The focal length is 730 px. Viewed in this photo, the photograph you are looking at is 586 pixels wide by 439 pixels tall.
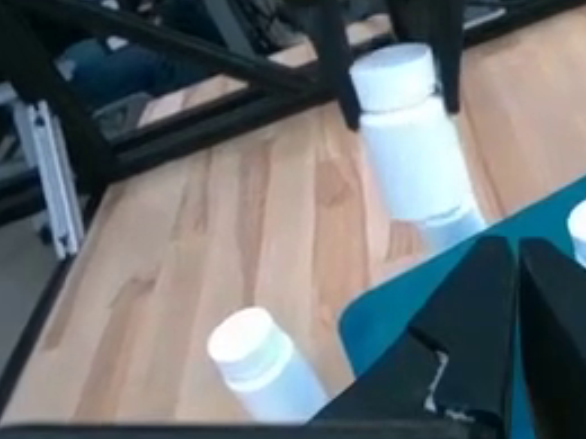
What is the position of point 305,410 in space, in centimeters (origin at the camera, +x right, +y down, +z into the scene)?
(0.9, 10.4, 41.9)

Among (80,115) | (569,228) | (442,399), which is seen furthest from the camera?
(80,115)

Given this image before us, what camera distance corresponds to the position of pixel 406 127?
0.978 feet

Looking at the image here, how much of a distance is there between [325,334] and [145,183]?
36.4cm

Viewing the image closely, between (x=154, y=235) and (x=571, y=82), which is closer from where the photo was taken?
(x=571, y=82)

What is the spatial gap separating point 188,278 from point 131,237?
0.12 m

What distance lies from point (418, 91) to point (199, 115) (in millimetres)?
548

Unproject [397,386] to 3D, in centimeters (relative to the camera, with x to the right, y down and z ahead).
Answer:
(0.9, 1.4, 6.4)

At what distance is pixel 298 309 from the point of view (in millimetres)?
515

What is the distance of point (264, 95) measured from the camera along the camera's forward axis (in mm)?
791

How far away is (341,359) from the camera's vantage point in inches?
18.05

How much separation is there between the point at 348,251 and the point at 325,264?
19mm

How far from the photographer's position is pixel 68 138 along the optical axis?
0.78 m

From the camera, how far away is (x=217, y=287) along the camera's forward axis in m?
0.58

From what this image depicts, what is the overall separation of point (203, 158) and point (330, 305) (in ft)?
1.04

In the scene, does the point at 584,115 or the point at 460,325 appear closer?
the point at 460,325

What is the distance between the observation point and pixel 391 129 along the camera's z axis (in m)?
0.30

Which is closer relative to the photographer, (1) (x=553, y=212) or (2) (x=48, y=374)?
(1) (x=553, y=212)

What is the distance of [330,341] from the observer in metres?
0.48

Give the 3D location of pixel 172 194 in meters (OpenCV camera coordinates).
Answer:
(-0.110, -0.025, 0.741)

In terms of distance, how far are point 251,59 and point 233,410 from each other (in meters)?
0.39

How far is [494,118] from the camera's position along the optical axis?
0.59 m

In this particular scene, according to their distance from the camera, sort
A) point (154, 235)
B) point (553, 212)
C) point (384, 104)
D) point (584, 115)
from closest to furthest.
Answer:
point (384, 104) → point (553, 212) → point (584, 115) → point (154, 235)
